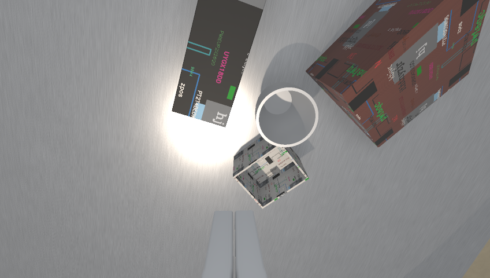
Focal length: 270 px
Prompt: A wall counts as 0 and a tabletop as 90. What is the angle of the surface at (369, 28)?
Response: 0°

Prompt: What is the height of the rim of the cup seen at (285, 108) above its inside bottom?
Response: 80 millimetres

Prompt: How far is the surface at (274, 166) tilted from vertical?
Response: 90°

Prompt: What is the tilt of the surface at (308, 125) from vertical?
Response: 1°

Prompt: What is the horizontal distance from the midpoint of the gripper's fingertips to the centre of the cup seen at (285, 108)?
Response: 57 millimetres

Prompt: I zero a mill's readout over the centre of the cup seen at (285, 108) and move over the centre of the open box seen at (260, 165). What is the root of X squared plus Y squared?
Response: 90 millimetres

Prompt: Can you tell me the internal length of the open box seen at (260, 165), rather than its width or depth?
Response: 73 millimetres

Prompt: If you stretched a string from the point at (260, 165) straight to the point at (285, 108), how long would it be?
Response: 97 millimetres

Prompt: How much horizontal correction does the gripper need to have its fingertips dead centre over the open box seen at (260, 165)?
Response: 109 millimetres

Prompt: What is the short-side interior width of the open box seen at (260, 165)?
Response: 61 millimetres

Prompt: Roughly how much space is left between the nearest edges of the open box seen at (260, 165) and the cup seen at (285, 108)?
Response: 5 millimetres

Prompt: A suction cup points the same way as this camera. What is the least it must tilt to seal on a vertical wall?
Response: 68°

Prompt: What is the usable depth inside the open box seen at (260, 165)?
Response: 60 millimetres

